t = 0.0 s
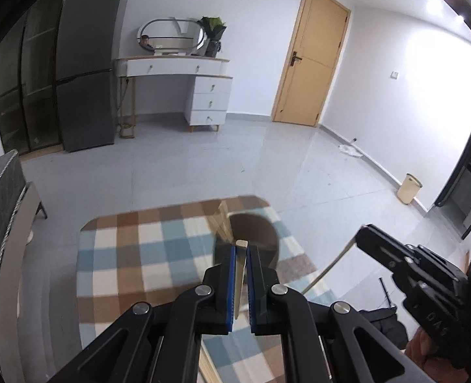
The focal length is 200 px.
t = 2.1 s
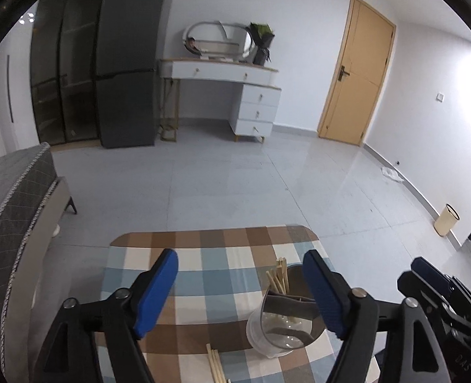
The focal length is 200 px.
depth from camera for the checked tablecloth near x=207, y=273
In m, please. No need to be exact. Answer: Roughly 0.4 m.
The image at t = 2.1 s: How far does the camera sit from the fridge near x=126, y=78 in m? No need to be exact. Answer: Roughly 1.1 m.
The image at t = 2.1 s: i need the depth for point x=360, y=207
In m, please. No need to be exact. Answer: Roughly 1.3 m.
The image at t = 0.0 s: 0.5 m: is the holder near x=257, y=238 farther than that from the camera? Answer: No.
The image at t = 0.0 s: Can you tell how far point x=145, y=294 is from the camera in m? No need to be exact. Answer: Roughly 0.3 m.
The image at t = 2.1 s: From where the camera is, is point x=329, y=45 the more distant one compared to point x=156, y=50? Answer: Yes.
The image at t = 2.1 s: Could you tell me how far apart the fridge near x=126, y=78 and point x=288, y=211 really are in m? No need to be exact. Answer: Roughly 1.5 m.
